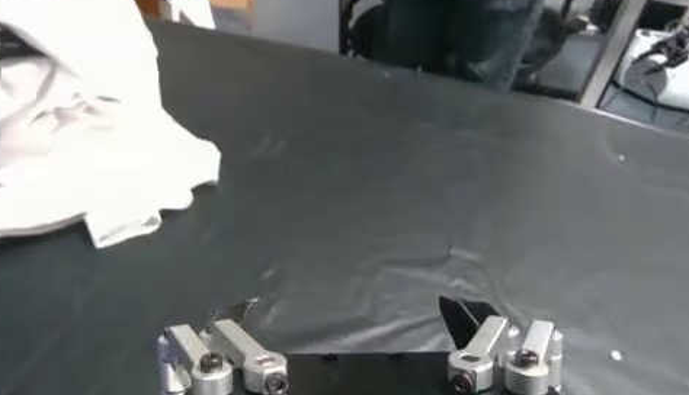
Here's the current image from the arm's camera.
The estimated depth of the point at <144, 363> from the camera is 0.287 meters.
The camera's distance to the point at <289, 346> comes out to 0.309 meters.
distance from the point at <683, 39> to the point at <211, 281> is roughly 2.044 meters
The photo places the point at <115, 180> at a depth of 0.367 meters.
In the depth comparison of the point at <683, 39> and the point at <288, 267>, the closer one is the point at <288, 267>.
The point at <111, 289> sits 0.325 meters from the camera.
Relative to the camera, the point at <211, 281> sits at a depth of 0.341 meters.
